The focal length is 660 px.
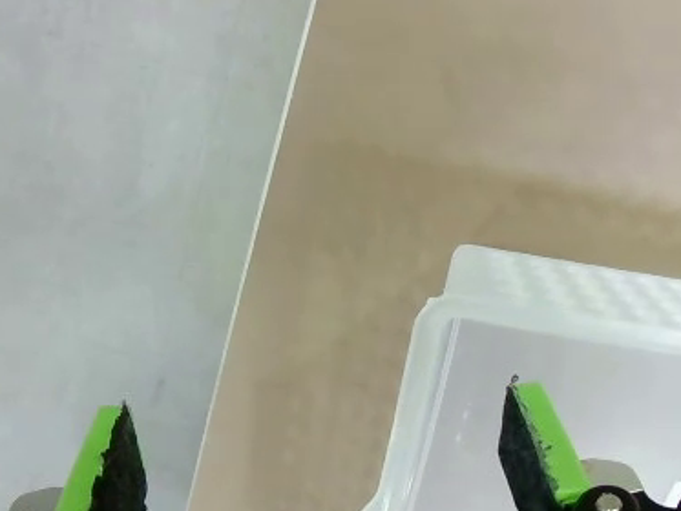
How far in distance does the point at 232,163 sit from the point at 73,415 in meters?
0.716

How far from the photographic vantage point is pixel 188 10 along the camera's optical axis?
106.6cm

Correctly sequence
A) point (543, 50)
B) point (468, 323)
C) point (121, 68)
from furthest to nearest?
point (121, 68), point (468, 323), point (543, 50)

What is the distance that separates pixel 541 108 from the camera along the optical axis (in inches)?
7.59

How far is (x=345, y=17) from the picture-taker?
0.635 ft

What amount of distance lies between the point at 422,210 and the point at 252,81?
943 mm

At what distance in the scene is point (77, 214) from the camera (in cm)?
122.7

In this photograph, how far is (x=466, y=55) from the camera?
191 mm

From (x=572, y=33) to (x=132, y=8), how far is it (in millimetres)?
1064

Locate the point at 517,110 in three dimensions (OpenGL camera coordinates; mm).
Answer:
(55, 44, -194)

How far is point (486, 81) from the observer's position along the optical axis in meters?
0.193

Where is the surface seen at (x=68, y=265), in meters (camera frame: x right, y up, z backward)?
(-0.552, -0.026, -1.268)

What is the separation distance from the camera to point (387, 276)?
21.8 cm

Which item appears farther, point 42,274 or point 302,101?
point 42,274

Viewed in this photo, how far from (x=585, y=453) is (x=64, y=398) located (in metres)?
1.378

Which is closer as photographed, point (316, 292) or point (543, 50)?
point (543, 50)

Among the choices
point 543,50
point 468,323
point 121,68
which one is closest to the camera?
point 543,50

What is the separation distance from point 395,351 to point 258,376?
0.168 ft

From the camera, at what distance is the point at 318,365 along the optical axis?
0.232 meters

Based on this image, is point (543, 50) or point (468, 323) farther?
point (468, 323)

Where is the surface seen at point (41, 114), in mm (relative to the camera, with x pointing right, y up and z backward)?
(-580, 270, -1170)

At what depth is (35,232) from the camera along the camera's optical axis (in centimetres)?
125.6

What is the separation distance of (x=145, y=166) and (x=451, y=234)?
1053 mm
